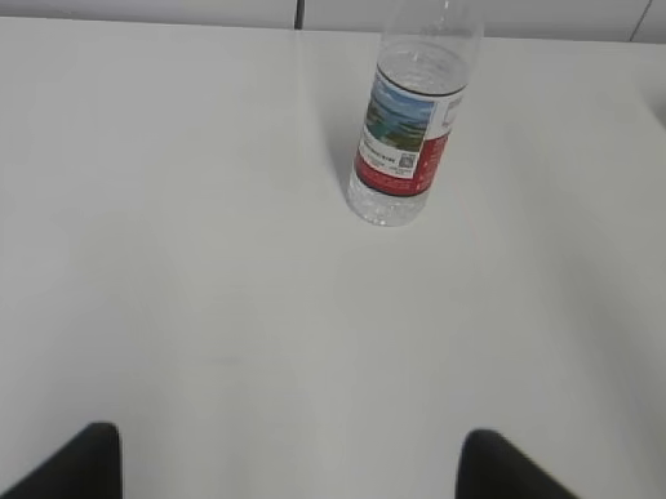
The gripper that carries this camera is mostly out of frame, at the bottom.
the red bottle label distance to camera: 0.42 m.
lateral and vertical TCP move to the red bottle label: Right by 0.08 m, up by 0.03 m.
